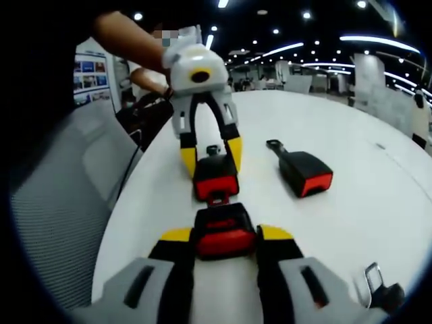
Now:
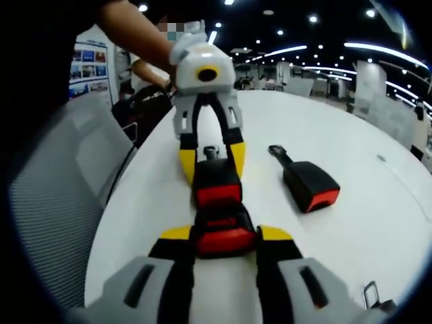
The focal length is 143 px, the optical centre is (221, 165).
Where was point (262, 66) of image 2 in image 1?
[261, 66]
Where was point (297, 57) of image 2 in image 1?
[295, 54]
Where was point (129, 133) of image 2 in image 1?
[135, 139]
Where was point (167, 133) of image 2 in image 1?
[171, 136]
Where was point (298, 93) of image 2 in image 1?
[297, 90]
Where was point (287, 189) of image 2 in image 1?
[283, 177]
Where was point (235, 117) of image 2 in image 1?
[230, 113]
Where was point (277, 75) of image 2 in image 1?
[277, 75]
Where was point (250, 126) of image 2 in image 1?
[249, 125]
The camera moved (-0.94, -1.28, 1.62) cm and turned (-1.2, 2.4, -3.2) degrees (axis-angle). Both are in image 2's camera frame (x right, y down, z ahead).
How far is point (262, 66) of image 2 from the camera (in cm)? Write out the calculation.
Match in image 1: (261, 66)
Lens distortion: too large to triangulate
Estimated depth ~ 475.2 cm
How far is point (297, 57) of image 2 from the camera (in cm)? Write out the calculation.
Match in image 1: (295, 54)
Lens distortion: too large to triangulate
Estimated depth ~ 389.3 cm
